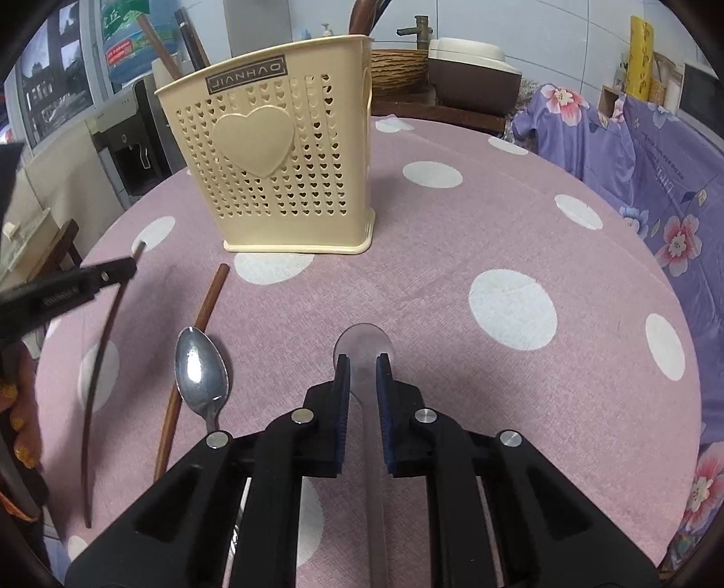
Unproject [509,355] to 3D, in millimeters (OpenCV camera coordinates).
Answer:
(90, 39, 151)

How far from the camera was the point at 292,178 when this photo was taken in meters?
0.167

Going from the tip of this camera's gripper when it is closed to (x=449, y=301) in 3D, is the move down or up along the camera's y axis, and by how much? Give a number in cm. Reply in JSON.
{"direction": "up", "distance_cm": 3.0}

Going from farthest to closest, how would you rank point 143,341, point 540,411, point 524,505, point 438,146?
point 438,146
point 143,341
point 540,411
point 524,505

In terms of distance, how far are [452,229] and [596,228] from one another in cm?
19.1

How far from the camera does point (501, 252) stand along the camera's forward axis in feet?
0.683

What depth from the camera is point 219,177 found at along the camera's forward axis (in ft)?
0.554

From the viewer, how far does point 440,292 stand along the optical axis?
185 mm

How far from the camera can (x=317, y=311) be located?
181 mm

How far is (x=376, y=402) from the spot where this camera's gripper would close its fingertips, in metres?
0.023

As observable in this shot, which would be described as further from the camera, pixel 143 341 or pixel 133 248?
pixel 133 248

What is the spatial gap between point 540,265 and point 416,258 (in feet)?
0.353

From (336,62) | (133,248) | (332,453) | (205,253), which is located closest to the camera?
(332,453)

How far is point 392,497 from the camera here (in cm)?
10.7

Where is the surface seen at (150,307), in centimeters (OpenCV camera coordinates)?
(-18.4, 1.4, 19.2)

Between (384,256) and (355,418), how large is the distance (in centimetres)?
12.2

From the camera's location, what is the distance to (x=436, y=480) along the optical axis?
53mm

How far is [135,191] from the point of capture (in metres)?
0.744

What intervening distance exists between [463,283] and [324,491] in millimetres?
158

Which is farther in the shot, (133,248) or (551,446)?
(133,248)

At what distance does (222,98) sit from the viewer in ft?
0.391

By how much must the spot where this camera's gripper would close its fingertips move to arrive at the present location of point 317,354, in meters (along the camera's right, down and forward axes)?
(-0.028, 0.000, 0.032)

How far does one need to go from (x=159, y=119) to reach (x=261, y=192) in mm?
794

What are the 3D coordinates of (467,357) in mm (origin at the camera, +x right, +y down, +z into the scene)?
(62, 38, 154)

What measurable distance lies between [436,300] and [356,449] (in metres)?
0.107

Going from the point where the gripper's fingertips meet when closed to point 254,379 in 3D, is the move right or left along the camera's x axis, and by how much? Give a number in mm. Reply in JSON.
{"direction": "left", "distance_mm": 66}

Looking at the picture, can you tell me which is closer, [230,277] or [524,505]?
[524,505]
